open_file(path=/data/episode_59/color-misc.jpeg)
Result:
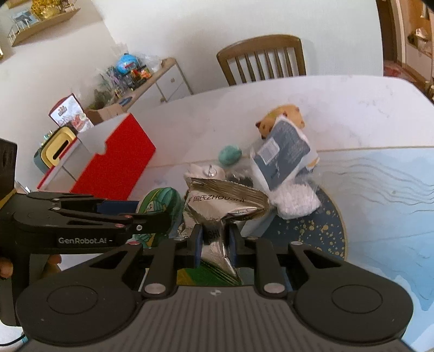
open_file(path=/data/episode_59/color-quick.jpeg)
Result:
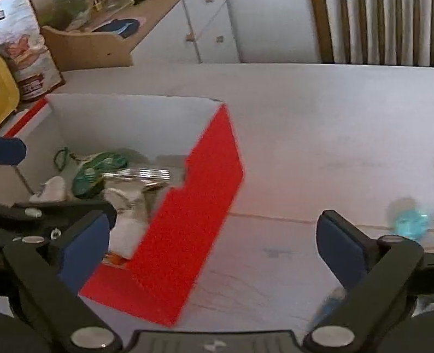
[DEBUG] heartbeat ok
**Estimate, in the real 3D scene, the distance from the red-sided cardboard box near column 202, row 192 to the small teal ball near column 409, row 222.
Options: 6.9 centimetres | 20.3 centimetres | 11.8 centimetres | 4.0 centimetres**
20.3 centimetres

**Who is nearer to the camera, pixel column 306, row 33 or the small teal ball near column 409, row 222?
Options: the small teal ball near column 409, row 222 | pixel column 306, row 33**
the small teal ball near column 409, row 222

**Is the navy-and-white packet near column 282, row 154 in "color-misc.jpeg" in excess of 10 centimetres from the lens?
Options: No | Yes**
Yes

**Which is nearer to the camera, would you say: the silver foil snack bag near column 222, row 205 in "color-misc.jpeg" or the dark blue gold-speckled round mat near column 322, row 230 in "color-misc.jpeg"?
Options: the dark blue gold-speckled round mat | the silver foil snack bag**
the silver foil snack bag

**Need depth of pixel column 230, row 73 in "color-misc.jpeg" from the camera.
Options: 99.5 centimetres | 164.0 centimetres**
99.5 centimetres

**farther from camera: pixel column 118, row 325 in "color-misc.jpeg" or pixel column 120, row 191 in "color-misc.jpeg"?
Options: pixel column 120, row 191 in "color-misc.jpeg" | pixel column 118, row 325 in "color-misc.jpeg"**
pixel column 120, row 191 in "color-misc.jpeg"

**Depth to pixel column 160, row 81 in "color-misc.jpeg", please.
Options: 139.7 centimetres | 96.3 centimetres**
96.3 centimetres

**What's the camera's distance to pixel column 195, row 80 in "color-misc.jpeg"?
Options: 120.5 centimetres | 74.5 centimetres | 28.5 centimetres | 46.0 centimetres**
120.5 centimetres

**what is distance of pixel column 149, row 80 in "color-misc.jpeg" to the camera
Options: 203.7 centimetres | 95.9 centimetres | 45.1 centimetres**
95.9 centimetres

